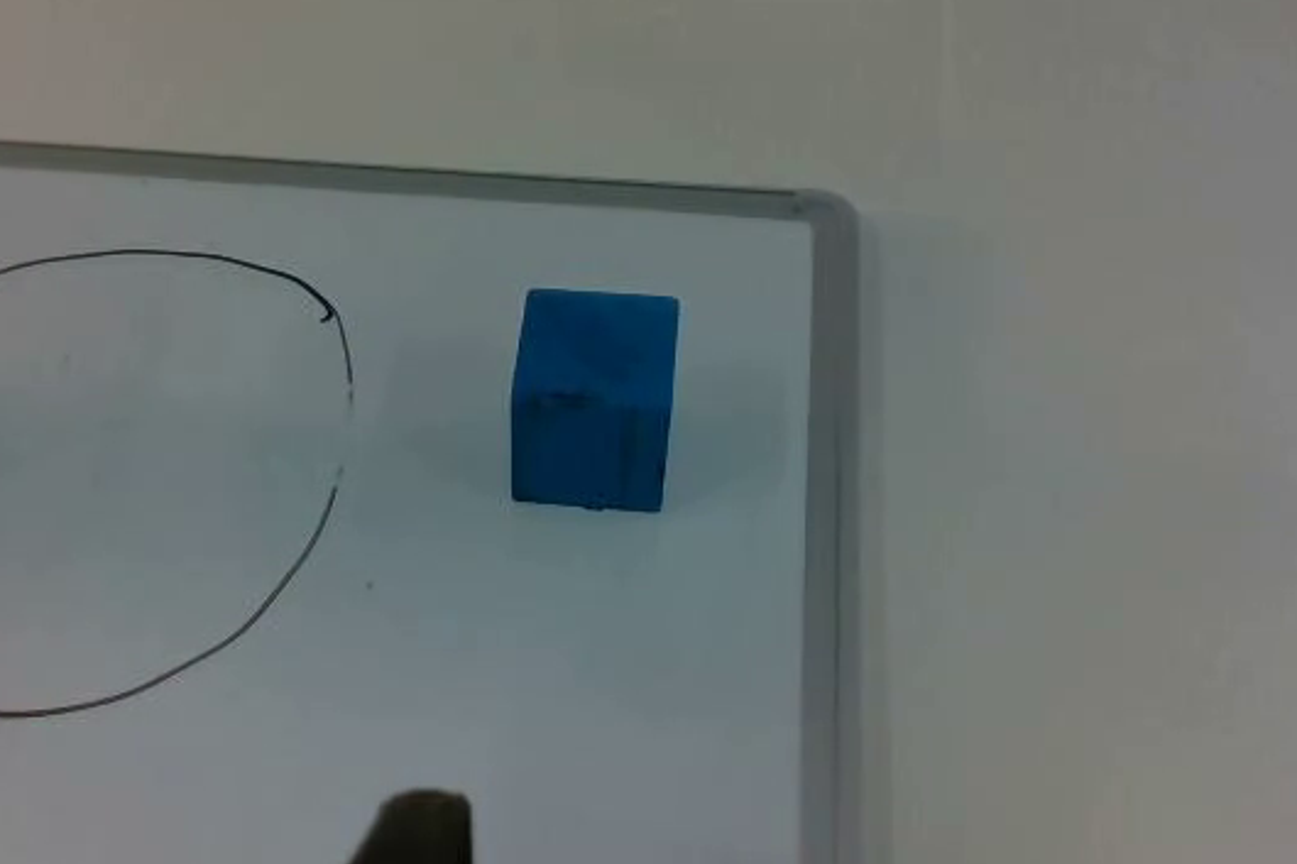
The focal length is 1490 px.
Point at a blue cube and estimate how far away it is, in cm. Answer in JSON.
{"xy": [598, 353], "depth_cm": 45.6}
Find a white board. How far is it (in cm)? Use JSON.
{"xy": [113, 441], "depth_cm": 50.7}
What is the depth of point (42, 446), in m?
0.506
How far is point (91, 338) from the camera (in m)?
0.540
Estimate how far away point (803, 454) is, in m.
0.496
